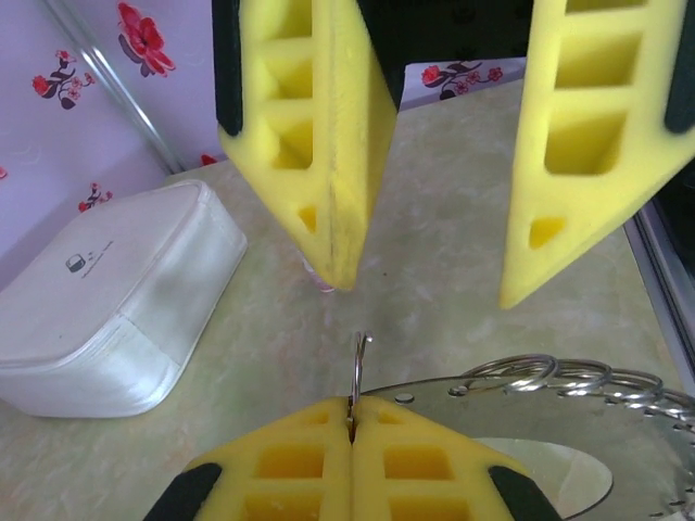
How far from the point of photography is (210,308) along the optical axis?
1.475ft

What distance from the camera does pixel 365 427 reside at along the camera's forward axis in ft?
0.249

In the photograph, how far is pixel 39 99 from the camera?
651mm

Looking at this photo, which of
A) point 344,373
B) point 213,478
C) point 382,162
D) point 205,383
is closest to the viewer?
point 213,478

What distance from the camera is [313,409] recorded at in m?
0.083

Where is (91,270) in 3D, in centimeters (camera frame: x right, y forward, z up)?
(-25.6, 42.4, -1.1)

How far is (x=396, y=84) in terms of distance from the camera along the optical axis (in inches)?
5.02

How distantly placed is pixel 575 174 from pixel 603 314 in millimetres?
253

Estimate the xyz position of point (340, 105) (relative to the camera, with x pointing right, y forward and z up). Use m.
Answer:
(-0.001, 0.080, 0.029)

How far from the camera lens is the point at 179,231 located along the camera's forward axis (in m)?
0.431

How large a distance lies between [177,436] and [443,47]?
1.158ft

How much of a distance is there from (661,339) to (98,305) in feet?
1.406

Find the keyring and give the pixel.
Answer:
(543,380)

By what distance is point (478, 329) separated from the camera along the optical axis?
31.8 centimetres

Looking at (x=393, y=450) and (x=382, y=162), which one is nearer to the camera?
(x=393, y=450)

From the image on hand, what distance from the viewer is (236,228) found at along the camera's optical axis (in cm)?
51.2

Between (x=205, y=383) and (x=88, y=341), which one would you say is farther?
(x=205, y=383)

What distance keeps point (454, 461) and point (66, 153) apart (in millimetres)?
798
